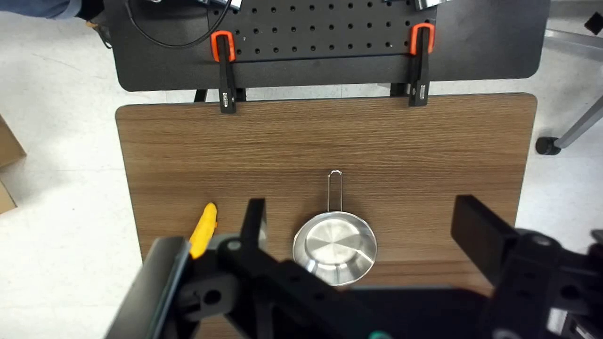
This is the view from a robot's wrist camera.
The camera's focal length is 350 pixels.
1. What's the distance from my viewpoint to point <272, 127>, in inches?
20.0 inches, roughly.
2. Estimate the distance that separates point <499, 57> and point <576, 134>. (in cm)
Estimated: 87.8 centimeters.
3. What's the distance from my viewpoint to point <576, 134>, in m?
Roughly 1.110 meters.
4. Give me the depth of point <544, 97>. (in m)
Somewhere near 1.174 meters.
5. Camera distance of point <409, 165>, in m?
I'd estimate 0.529 meters.
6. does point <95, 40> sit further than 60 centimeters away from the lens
yes
